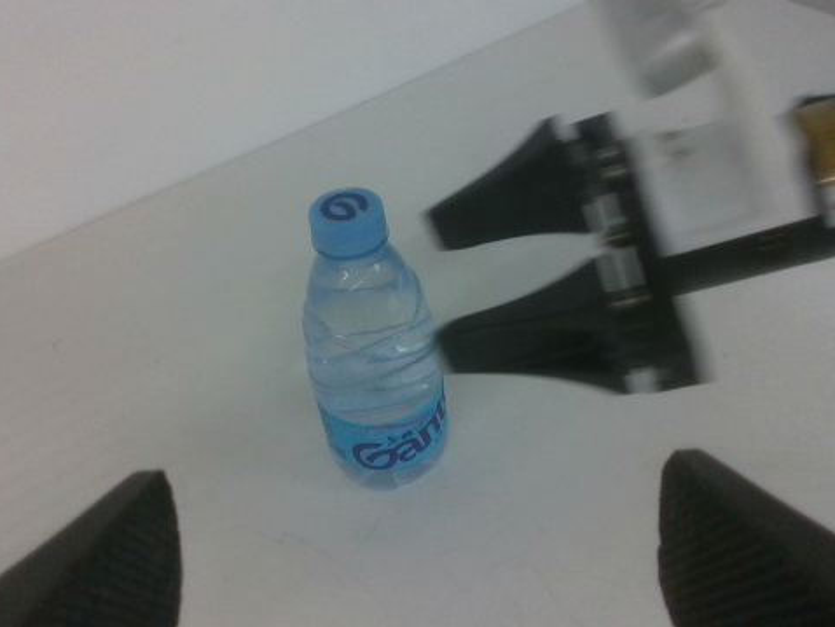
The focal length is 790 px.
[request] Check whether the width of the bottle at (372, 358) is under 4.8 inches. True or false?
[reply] True.
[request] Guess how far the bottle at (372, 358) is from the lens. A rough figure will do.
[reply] Roughly 14 inches.
